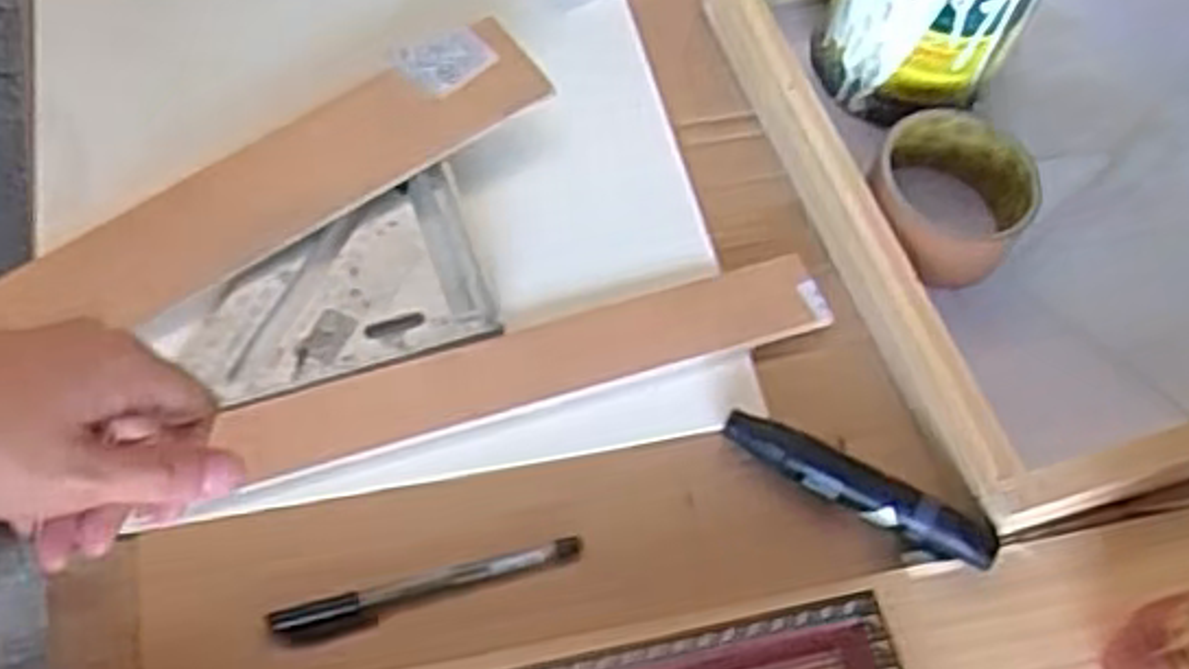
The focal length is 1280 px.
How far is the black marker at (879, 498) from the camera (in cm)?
60.5
